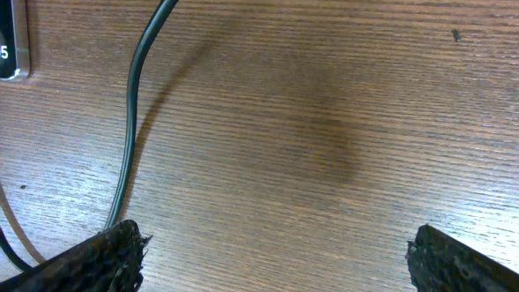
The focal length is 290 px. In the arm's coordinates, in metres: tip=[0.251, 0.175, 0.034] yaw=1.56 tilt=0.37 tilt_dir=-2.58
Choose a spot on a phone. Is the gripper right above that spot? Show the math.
Phone: at (18, 50)
Going straight down, the gripper lands at: (298, 193)
Offset right in the image ≈ -0.158 m
Offset up in the image ≈ 0.071 m
Image right, in the arm's axes = (cos(yaw), sin(yaw)) = (cos(1.56), sin(1.56)) = (0.011, 1.000)
Image up, in the arm's axes = (-sin(yaw), cos(yaw)) = (-1.000, 0.011)
Move = offset right × image right + offset up × image up = -0.158 × (0.011, 1.000) + 0.071 × (-1.000, 0.011) = (-0.073, -0.157) m
New position = tip + move = (0.251, 0.175) + (-0.073, -0.157) = (0.178, 0.018) m
Distance to move = √((-0.073)² + (-0.157)²) = 0.173 m
Lined up (within 0.02 m)? 0.173 ≥ 0.02, so no
